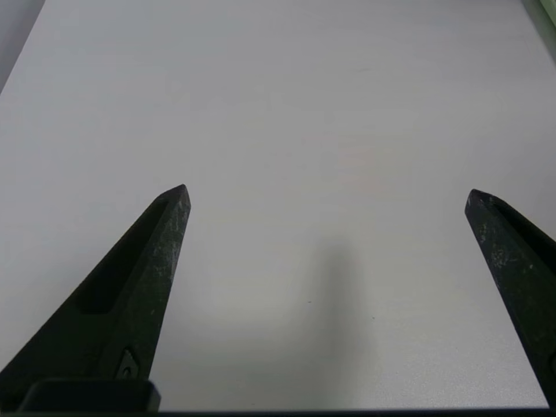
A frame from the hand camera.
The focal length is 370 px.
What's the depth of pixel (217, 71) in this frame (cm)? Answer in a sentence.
I'd say 28.7 centimetres.

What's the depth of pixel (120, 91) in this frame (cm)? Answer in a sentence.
I'd say 28.8 centimetres.

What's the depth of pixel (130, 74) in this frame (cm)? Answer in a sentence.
I'd say 29.6 centimetres.

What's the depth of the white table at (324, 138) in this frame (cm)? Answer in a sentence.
I'd say 24.3 centimetres.

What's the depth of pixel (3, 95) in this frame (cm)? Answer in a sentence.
I'd say 30.0 centimetres.

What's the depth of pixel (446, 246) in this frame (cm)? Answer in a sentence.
I'd say 19.8 centimetres.

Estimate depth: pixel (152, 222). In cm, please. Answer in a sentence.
Pixel (152, 222) sits about 10.2 centimetres away.

